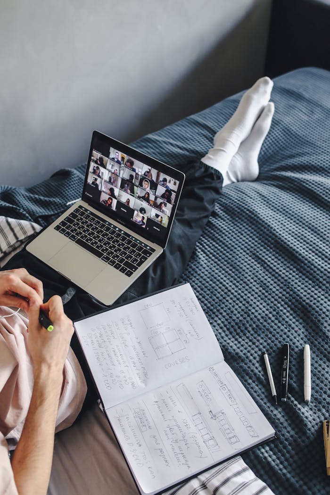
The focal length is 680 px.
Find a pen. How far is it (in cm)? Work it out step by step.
Location: (284, 373)
Edge pixels: (283, 401), (286, 343)
Apparent span = sqrt((286 - 283)^2 + (401 - 343)^2) = 58 px
True span: about 12.5 cm
Distance = focal length * true span / apparent span = 680 * 12.5 / 58 = 146.6 cm
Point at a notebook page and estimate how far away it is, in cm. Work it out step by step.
Location: (147, 343)
Edge pixels: (89, 364), (209, 324)
Apparent span = sqrt((209 - 89)^2 + (364 - 324)^2) = 126 px
True span: about 27.1 cm
Distance = focal length * true span / apparent span = 680 * 27.1 / 126 = 146.3 cm
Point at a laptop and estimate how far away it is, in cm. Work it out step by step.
Location: (112, 219)
Edge pixels: (75, 284), (151, 157)
Apparent span = sqrt((151 - 75)^2 + (284 - 157)^2) = 148 px
True span: about 35.1 cm
Distance = focal length * true span / apparent span = 680 * 35.1 / 148 = 161.3 cm
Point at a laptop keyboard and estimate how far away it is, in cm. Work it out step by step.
Location: (105, 240)
Edge pixels: (63, 218), (143, 262)
Apparent span = sqrt((143 - 63)^2 + (262 - 218)^2) = 91 px
True span: about 22.0 cm
Distance = focal length * true span / apparent span = 680 * 22.0 / 91 = 164.4 cm
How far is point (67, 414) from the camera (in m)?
1.406
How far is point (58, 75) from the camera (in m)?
2.037
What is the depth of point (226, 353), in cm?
150.2
